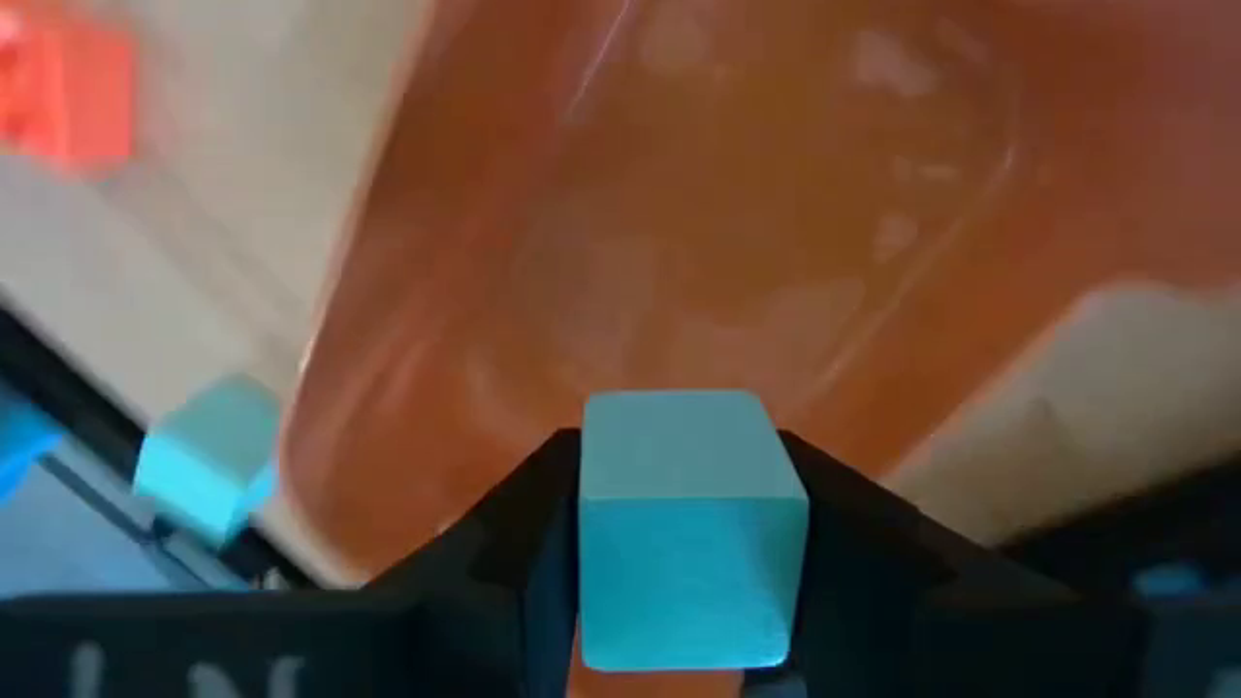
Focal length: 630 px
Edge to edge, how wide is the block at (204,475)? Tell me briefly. The true width of the block at (204,475) is 38 mm.
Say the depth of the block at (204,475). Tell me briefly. The block at (204,475) sits 181 mm from the camera.
